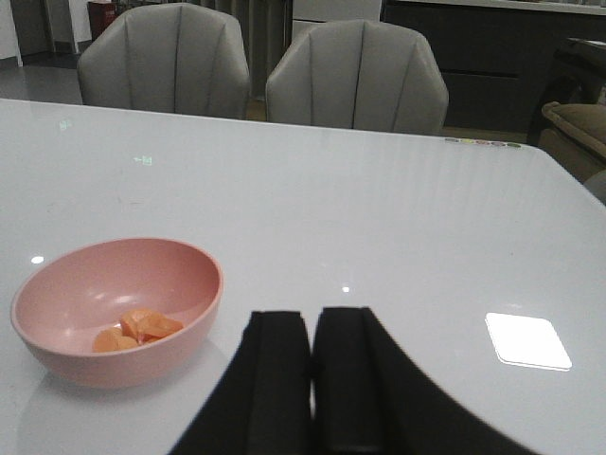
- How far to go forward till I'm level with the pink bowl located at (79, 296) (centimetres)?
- about 20.5 centimetres
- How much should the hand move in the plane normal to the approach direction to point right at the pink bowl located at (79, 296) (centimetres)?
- left: 16.8 centimetres and down: 10.6 centimetres
